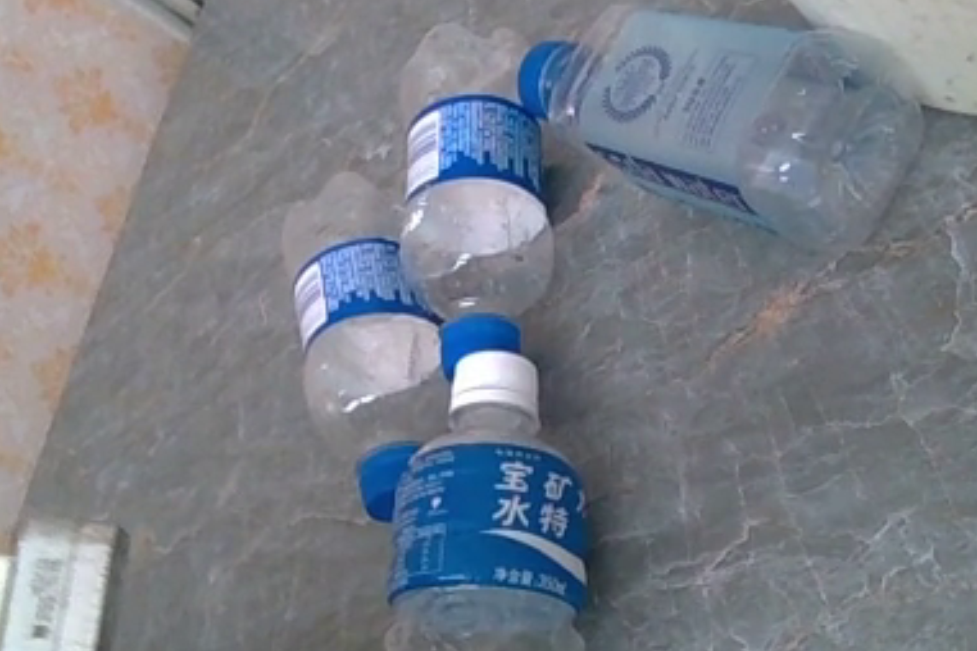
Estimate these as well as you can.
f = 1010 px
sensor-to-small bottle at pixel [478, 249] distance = 384mm
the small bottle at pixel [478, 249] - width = 52mm
